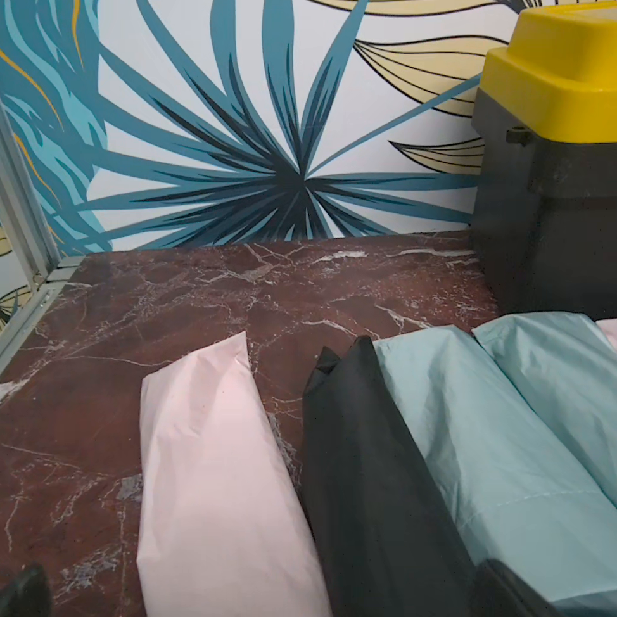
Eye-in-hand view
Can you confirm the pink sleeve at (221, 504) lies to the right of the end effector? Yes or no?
no
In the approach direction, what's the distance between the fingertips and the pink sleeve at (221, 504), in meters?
Roughly 0.091 m ahead of the tips.
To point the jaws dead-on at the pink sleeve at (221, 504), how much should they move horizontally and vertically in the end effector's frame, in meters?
It's 0.020 m to the left and 0.077 m down.
